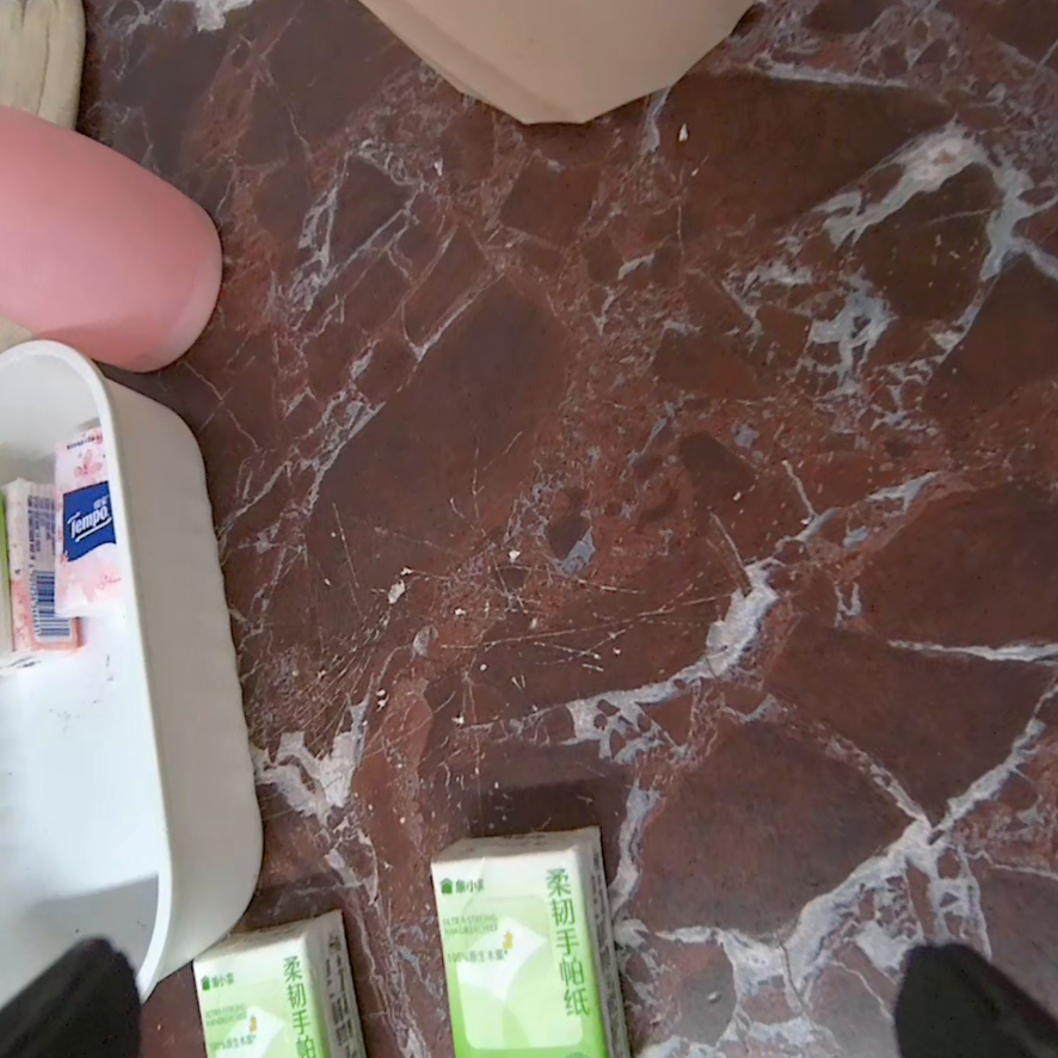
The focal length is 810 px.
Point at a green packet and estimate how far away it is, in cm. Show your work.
Location: (522, 889)
Endpoints: (448, 987), (615, 967)
Size in pixels = √((615 - 448)² + (987 - 967)²) = 168 px
Real size ≈ 5.5 cm
Depth = focal length · real size / size in pixels = 810 · 5.5 / 168 = 26.5 cm
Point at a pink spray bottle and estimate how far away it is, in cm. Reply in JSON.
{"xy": [36, 217], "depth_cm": 30.7}
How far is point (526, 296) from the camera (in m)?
0.319
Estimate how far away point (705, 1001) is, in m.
0.263
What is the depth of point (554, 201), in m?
0.318
